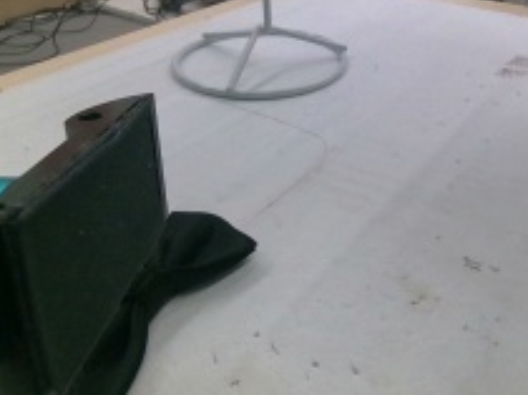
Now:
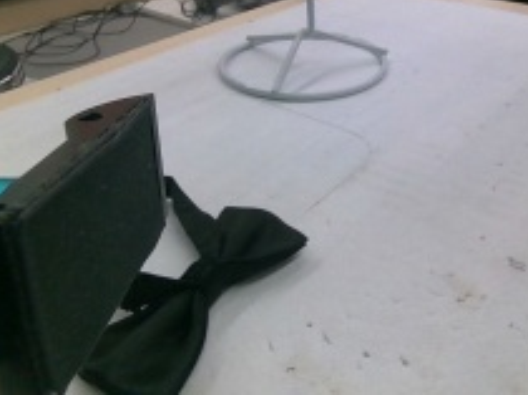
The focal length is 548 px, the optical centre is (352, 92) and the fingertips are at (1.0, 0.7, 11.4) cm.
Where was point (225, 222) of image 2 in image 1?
[170, 229]
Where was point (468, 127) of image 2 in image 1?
[427, 123]
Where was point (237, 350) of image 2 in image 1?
[179, 365]
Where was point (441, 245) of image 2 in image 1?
[396, 246]
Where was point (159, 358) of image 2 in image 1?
[91, 378]
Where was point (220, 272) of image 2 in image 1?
[161, 283]
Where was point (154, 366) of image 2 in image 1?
[86, 387]
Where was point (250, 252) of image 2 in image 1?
[195, 260]
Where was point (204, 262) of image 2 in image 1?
[145, 273]
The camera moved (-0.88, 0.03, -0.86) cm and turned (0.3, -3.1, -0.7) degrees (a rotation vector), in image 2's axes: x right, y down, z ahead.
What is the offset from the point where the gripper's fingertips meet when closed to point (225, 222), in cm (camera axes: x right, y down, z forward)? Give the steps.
Match in image 1: (170, 229)
Lens distortion: small
Without the rotation = (170, 229) rotated by (-0.3, 3.1, 0.7) degrees = (201, 228)
Parallax in x = 201 - 225 = -24 px
Pixels from centre = 201 - 352 = -151 px
Depth = (focal length · move right - pixels from centre · move ahead) / parallax = (548 · (-0.88) - (-151) · (-0.86)) / (-24) = (-482.24 - 129.86) / (-24) = -612.1 / (-24) = 25.5 cm
Right of the camera = (x - centre x) · depth / focal length = (225 - 352) · 25.5 / 548 = -5.9 cm
Down from the camera = (y - centre y) · depth / focal length = (222 - 92) · 25.5 / 548 = 6.0 cm
From the fingertips = (right, down, depth) - fingertips = (-5.9, 6.0, 25.5) - (1.0, 0.7, 11.4) = (-6.9, 5.3, 14.1) cm
Would the fingertips close on that exact spot? no
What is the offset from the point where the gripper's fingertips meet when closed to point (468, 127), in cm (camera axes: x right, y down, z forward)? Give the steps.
Match in image 1: (427, 123)
Lens distortion: small
Without the rotation = (427, 123) rotated by (-0.3, 3.1, 0.7) degrees = (457, 127)
Parallax in x = 457 - 468 = -11 px
Pixels from centre = 457 - 352 = 105 px
Depth = (focal length · move right - pixels from centre · move ahead) / parallax = (548 · (-0.88) - 105 · (-0.86)) / (-11) = (-482.24 - (-90.3)) / (-11) = -391.94 / (-11) = 35.6 cm
Right of the camera = (x - centre x) · depth / focal length = (468 - 352) · 35.6 / 548 = 7.5 cm
Down from the camera = (y - centre y) · depth / focal length = (127 - 92) · 35.6 / 548 = 2.3 cm
From the fingertips = (right, down, depth) - fingertips = (7.5, 2.3, 35.6) - (1.0, 0.7, 11.4) = (6.5, 1.6, 24.2) cm
Would the fingertips close on that exact spot? no
